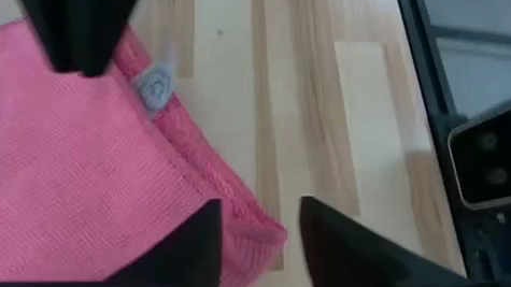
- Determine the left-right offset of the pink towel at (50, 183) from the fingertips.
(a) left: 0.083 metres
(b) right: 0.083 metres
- a
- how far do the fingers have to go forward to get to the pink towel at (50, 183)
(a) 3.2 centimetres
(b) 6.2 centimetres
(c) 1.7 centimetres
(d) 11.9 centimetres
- a
